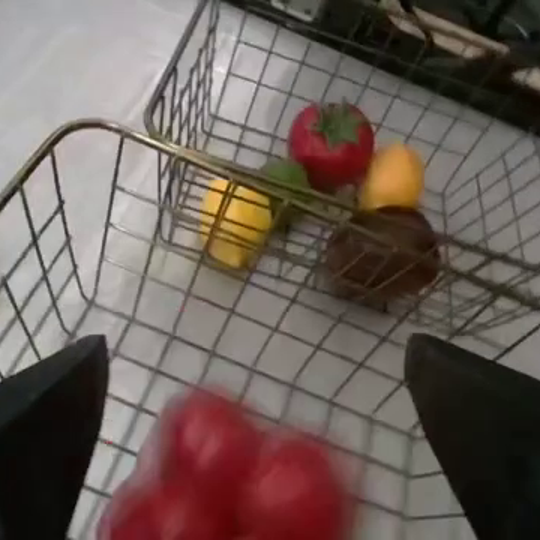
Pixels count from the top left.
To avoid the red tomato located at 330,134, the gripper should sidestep left.
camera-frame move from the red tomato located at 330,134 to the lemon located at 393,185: 48 millimeters right, 35 millimeters down and 7 millimeters forward
